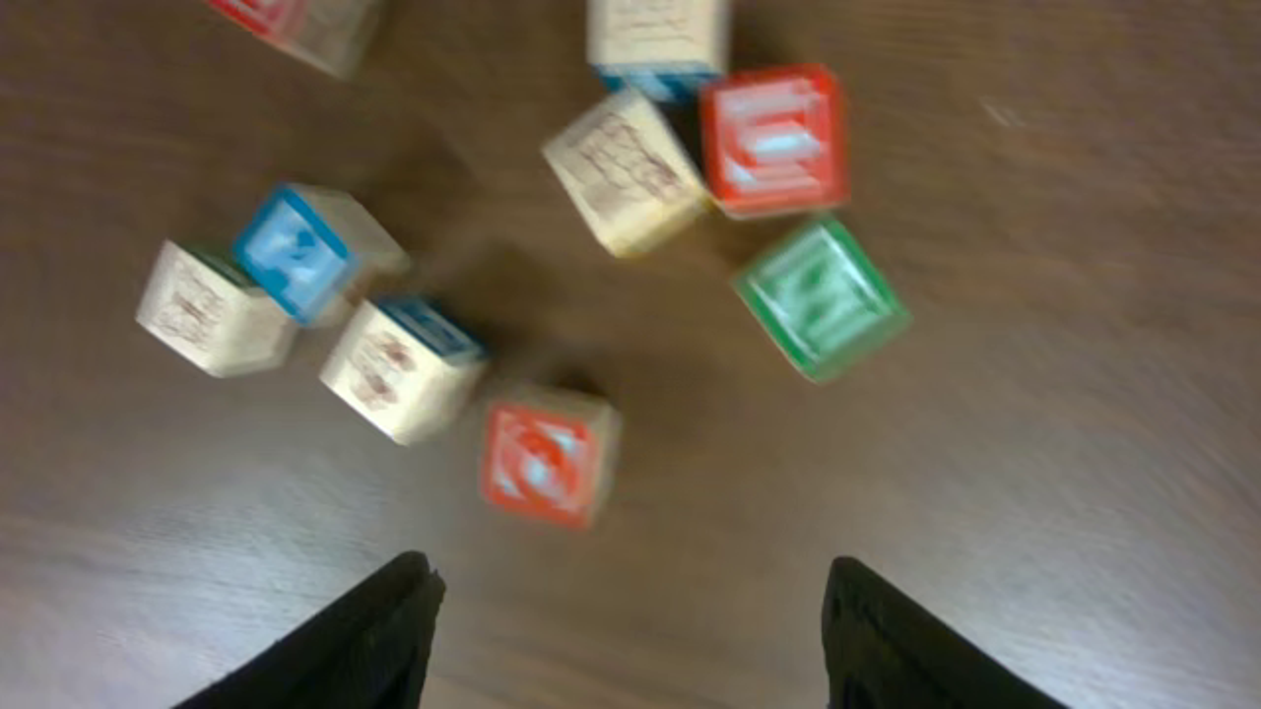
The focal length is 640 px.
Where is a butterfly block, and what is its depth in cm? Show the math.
Location: (207, 312)
Edges: (185, 357), (245, 272)
Apparent span = √((245 − 185)² + (357 − 272)²) = 104 px
Real span ≈ 3.4 cm
Distance from the camera = focal length × real span / apparent span = 640 × 3.4 / 104 = 20.9 cm
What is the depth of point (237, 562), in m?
0.247
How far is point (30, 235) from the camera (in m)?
0.247
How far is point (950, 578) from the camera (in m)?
0.192
